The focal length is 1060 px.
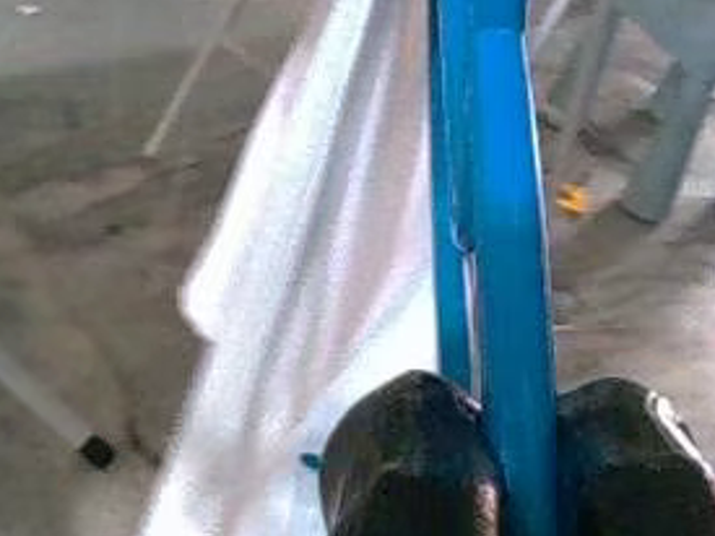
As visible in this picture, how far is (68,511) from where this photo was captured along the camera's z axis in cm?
102.2

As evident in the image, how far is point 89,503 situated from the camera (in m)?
1.03

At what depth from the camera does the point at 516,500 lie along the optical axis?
7.4cm

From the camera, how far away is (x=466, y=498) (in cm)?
6.9

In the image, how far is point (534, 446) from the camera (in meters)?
0.08

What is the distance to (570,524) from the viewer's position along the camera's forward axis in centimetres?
7.3
